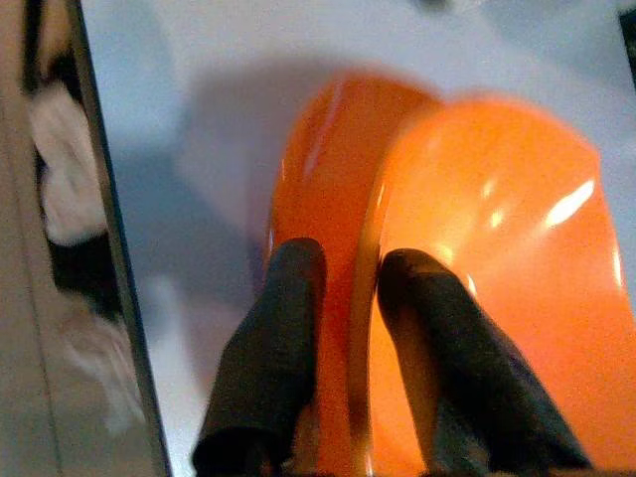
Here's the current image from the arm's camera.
**Checking: how far is the point at x=486, y=335 from my camera right now? Report lengths in cm.**
6.5

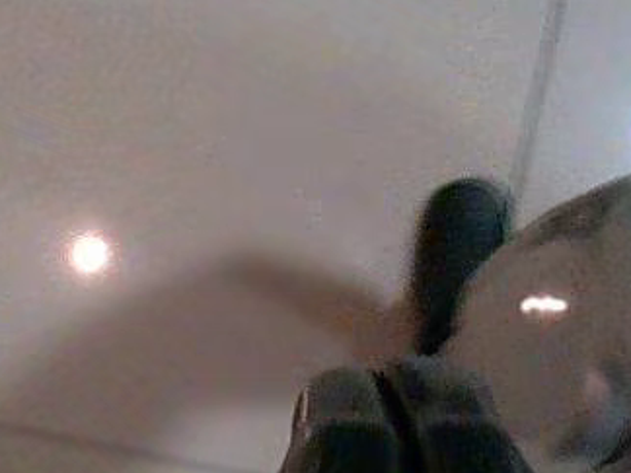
**Checking: how far is the point at x=419, y=281 from my camera right now? Report lengths in cm.**
57.0

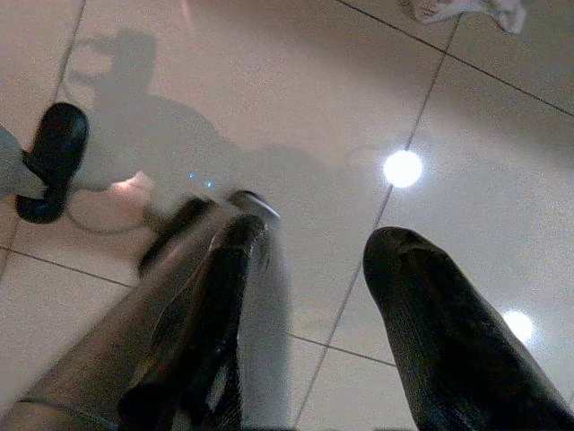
**Checking: how far is the point at x=416, y=124 from my camera right now? Report lengths in cm.**
61.3

